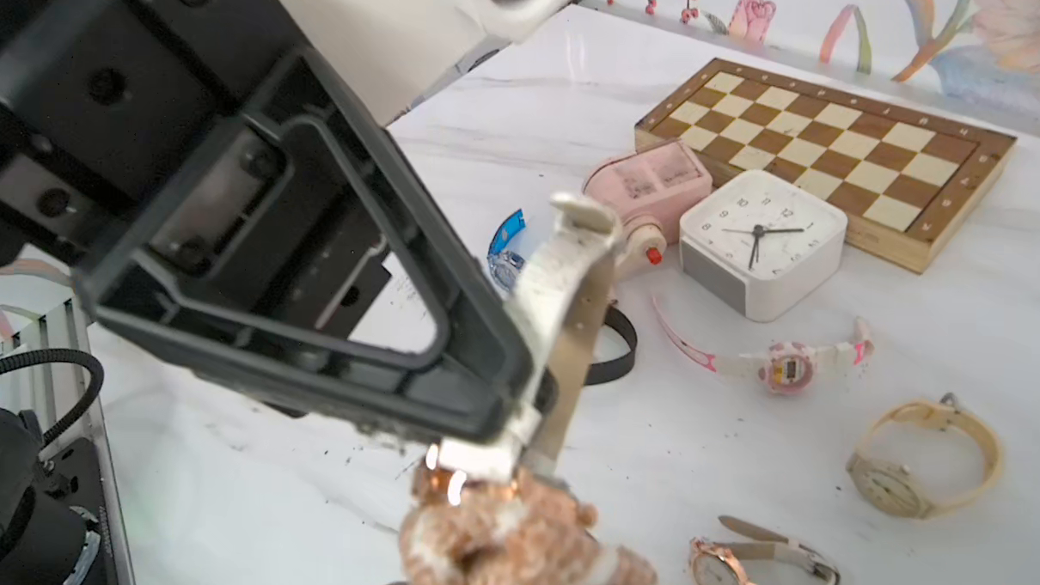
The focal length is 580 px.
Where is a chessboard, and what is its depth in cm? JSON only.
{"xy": [826, 151], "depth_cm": 45.4}
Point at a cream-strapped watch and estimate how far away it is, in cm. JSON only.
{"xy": [925, 460], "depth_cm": 31.9}
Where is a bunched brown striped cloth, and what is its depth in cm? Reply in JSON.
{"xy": [548, 561], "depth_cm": 7.5}
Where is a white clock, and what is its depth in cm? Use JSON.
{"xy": [764, 240], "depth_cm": 40.6}
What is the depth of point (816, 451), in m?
0.338
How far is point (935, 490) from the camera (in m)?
0.309
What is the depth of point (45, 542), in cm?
38.4
